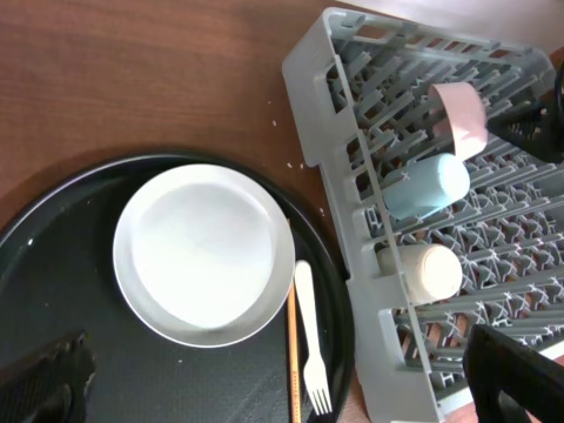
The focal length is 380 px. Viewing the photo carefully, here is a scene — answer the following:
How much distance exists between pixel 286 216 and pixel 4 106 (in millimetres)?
307

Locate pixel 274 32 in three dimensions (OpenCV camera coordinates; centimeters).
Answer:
(-1.1, -25.8, 54.8)

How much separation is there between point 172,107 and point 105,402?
0.310 metres

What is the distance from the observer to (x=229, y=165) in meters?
0.429

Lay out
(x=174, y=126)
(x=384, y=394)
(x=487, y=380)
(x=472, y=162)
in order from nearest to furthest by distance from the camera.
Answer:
(x=487, y=380), (x=384, y=394), (x=174, y=126), (x=472, y=162)

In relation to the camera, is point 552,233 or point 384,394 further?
point 552,233

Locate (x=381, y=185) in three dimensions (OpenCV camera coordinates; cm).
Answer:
(12.3, -3.3, 47.2)

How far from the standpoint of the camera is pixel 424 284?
390 millimetres

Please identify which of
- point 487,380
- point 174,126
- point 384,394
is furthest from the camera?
point 174,126

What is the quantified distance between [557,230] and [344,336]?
1.600 ft

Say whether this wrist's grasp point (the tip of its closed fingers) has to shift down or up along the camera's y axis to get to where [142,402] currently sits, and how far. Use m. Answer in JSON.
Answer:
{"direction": "down", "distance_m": 0.137}

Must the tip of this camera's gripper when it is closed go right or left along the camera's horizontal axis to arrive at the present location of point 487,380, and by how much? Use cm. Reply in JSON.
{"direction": "right", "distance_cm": 4.8}

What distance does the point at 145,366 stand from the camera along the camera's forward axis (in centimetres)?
34.8

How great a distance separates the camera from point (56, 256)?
1.128ft

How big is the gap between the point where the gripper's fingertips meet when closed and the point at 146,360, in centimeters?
30.2

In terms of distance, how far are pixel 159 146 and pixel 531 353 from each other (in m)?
0.406

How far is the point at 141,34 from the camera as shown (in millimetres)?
456

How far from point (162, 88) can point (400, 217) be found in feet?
1.103

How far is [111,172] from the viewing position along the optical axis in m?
0.377

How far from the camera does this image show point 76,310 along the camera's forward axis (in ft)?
1.110

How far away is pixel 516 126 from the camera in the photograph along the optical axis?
44.5 centimetres

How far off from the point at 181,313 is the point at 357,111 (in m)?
0.361

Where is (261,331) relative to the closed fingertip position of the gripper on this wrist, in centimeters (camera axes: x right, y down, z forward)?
(-2.1, 9.3, 30.8)

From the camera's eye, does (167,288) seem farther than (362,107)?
No

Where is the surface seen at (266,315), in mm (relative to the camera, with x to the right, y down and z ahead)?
(-17, 108, 397)

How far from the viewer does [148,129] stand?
42.3 cm

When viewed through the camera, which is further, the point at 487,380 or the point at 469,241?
the point at 469,241
